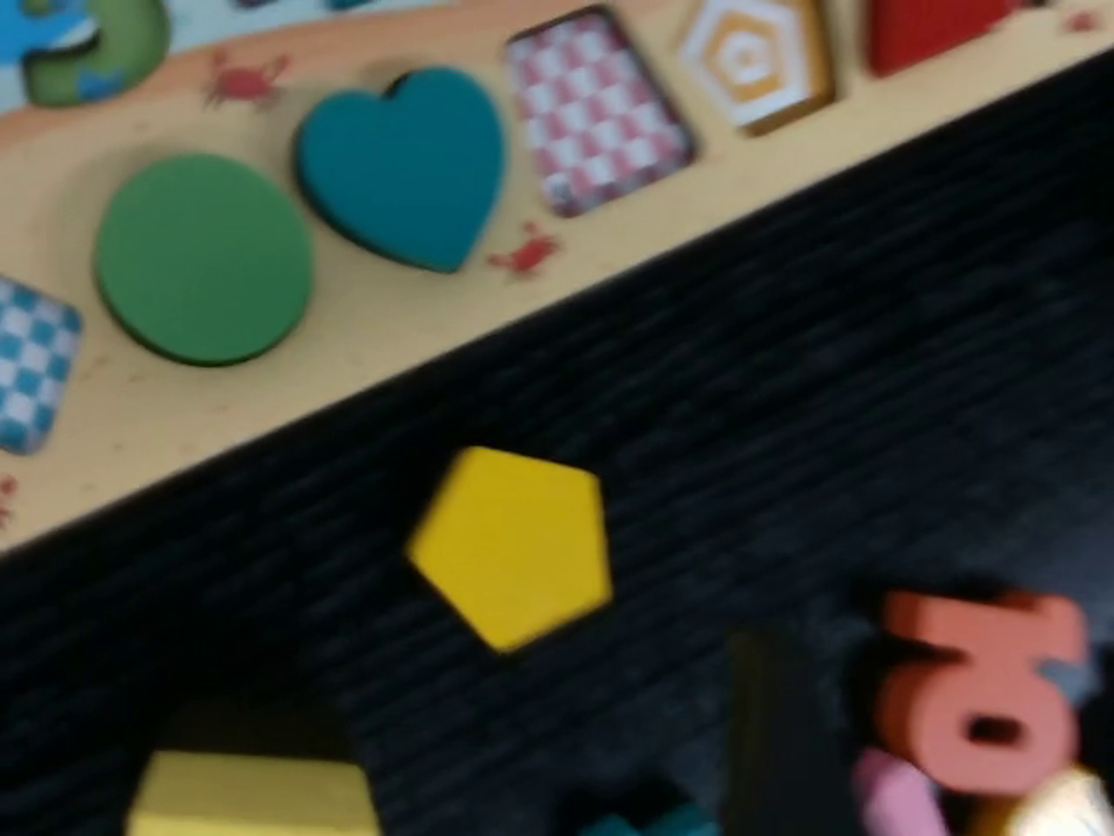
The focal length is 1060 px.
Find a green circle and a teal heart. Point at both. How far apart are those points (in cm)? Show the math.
Green circle: pixel (202, 260), depth ≈ 17.3 cm
Teal heart: pixel (404, 164), depth ≈ 18.5 cm
Offset across the image ≈ 3.6 cm
Depth offset = 18.5 - 17.3 = 1.2 cm
Straight-line distance = √(offset across the image² + depth offset²) = √(3.6² + 1.2²) = 3.8 cm
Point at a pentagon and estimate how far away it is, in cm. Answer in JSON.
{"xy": [510, 547], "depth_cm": 18.5}
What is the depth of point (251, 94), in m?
0.18
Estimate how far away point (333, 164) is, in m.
0.18
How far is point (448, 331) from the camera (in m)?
0.19
